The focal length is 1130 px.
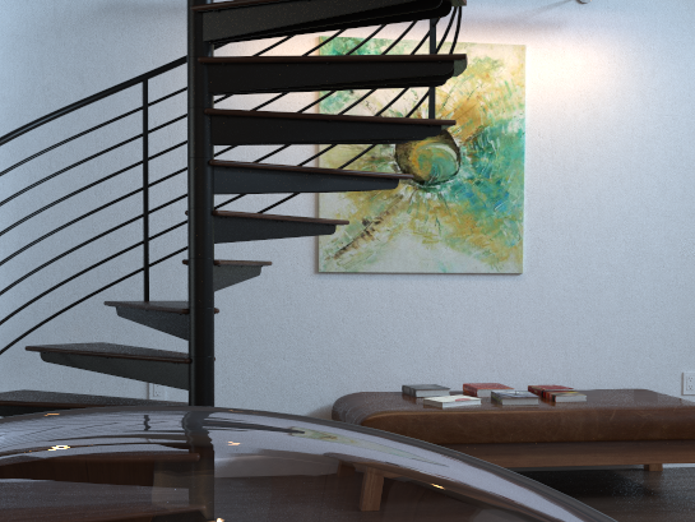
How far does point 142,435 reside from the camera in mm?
553

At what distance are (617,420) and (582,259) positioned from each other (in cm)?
118

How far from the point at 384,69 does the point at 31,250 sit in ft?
7.66

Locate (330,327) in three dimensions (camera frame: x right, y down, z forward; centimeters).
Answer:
(-9, 35, 587)

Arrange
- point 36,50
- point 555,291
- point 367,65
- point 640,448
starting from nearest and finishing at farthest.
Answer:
point 367,65, point 640,448, point 36,50, point 555,291

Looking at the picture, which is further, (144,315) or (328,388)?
(328,388)

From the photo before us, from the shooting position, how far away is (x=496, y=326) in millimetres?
5993

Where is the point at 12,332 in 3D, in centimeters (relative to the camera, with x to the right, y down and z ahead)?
(-166, 36, 565)

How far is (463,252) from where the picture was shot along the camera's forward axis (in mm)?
5960

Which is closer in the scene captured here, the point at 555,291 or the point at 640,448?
the point at 640,448

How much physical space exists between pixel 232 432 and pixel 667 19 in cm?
601

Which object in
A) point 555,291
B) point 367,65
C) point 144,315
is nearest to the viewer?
point 367,65

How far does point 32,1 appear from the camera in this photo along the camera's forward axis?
18.6ft

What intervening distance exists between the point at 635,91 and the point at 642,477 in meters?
2.06

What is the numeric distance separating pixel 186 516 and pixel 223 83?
383cm

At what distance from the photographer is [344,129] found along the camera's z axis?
4.44 metres

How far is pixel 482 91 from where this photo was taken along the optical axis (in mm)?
5975

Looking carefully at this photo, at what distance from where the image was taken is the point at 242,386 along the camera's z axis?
5807mm

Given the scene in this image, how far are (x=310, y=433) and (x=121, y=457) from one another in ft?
0.30

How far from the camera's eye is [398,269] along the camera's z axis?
591cm

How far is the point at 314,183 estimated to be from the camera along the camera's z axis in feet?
15.1

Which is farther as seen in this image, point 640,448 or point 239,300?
point 239,300

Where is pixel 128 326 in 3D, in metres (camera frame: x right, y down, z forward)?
(-1.10, 0.33, 5.73)
